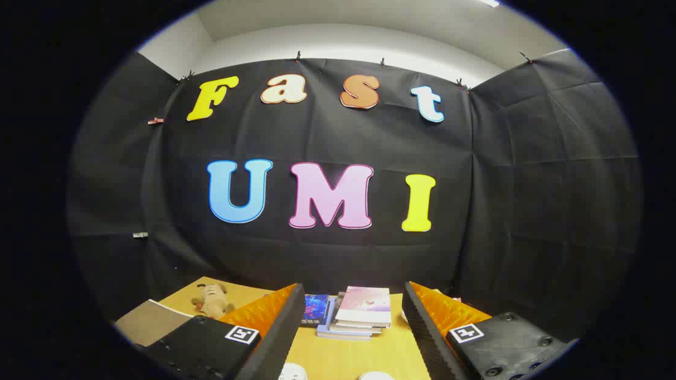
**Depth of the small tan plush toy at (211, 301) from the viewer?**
0.490 m

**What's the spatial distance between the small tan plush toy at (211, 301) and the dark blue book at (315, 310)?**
0.382 m

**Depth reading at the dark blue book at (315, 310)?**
0.519 m

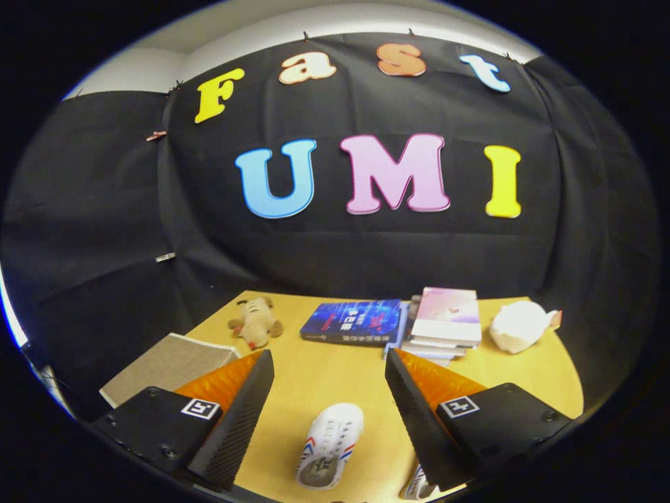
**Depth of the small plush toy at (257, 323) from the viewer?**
0.619 m

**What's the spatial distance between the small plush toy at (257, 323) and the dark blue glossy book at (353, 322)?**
0.283 m

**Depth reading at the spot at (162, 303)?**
0.839 m

